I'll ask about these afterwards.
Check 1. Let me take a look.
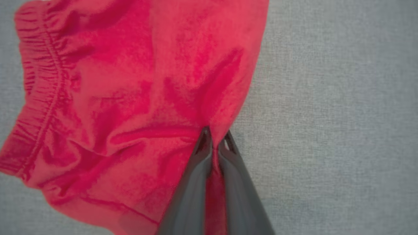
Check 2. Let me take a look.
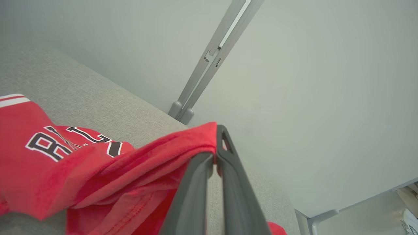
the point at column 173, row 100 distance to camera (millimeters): 726
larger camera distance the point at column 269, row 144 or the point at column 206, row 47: point at column 269, row 144
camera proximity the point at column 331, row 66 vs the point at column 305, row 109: point at column 331, row 66
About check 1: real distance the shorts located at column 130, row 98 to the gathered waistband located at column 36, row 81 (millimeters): 78
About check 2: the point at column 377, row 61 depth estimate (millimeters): 500
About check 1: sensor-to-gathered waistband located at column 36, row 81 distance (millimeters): 125
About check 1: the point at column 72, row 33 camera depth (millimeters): 137
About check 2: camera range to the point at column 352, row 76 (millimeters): 544
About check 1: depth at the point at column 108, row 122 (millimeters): 133
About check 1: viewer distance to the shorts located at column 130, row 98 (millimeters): 134
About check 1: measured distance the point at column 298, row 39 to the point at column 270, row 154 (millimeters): 105
